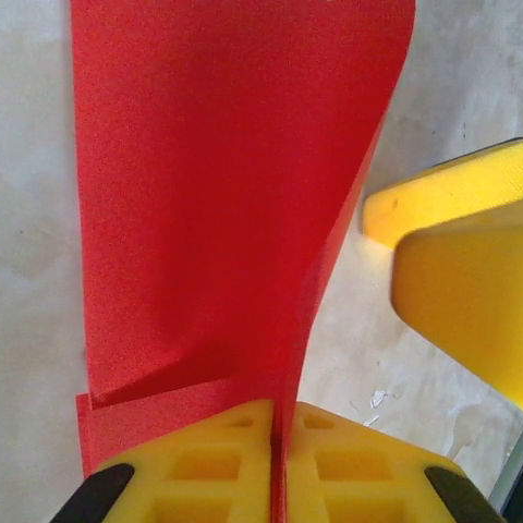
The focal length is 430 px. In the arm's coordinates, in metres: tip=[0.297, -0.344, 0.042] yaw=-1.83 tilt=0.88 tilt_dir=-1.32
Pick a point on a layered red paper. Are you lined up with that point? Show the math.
Layered red paper: at (229, 114)
Spot straight below the gripper: (210, 392)
Error right in the image ≈ 0.005 m
Error up in the image ≈ 0.071 m
Image right, in the arm's axes = (cos(yaw), sin(yaw)) = (cos(-1.83), sin(-1.83)) = (-0.256, -0.967)
Image up, in the arm's axes = (-sin(yaw), cos(yaw)) = (0.967, -0.256)
Move = error right * image right + error up * image up = 0.005 * (-0.256, -0.967) + 0.071 * (0.967, -0.256) = (0.067, -0.023) m
New position = tip + move = (0.297, -0.344) + (0.067, -0.023) = (0.364, -0.367) m
Distance to move = sqrt(0.067^2 + (-0.023)^2) = 0.071 m
Lined up (within 0.02 m)? 0.071 >= 0.02, so no
